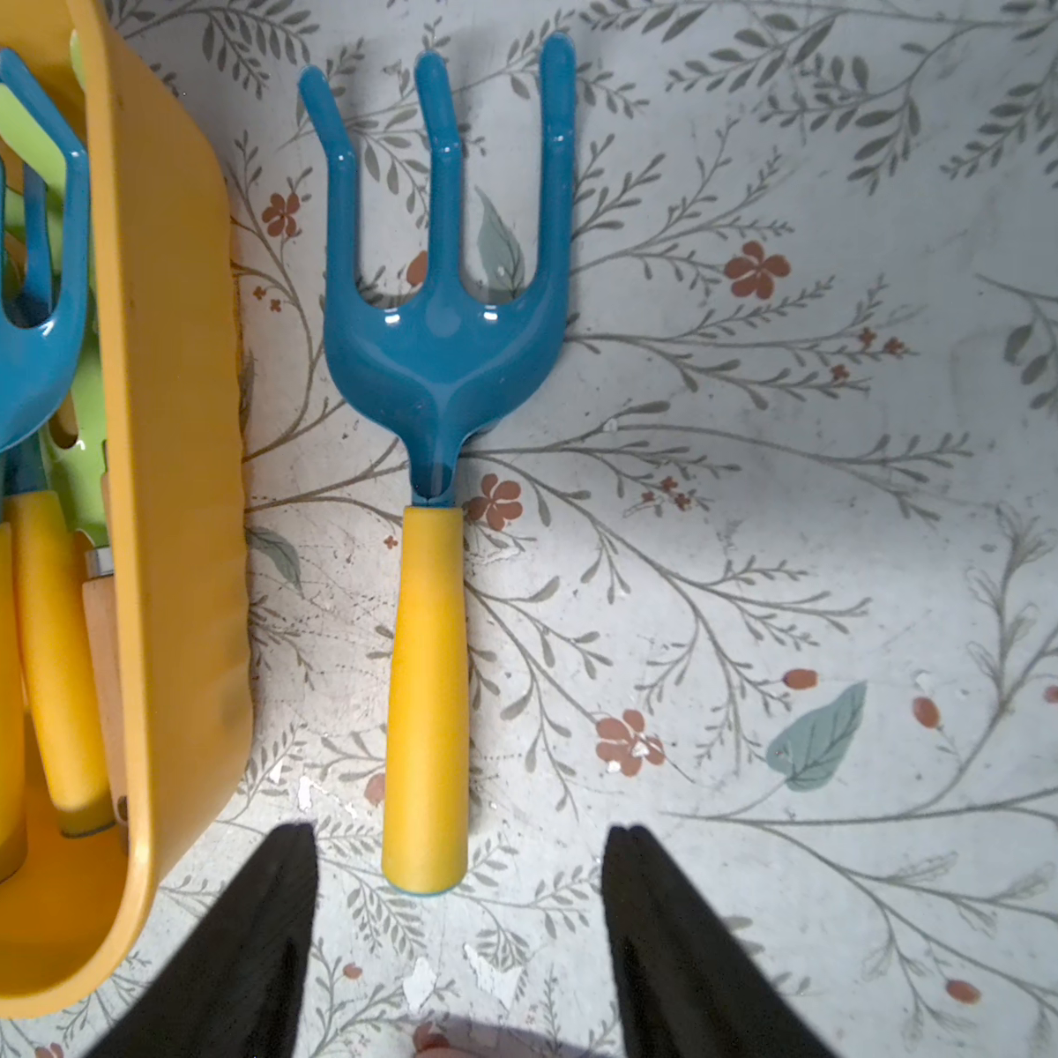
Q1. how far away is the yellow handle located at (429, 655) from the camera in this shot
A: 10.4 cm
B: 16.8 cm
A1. B

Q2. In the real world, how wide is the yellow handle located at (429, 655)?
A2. 2.2 cm.

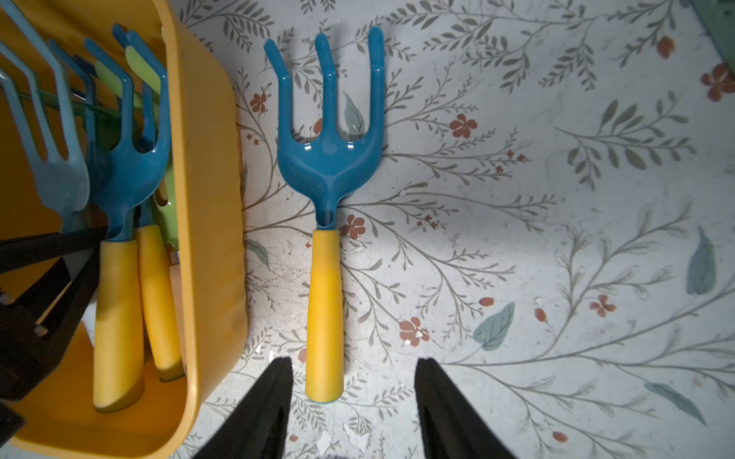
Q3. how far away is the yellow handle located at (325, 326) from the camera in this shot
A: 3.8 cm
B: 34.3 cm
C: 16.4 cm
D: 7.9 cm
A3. C

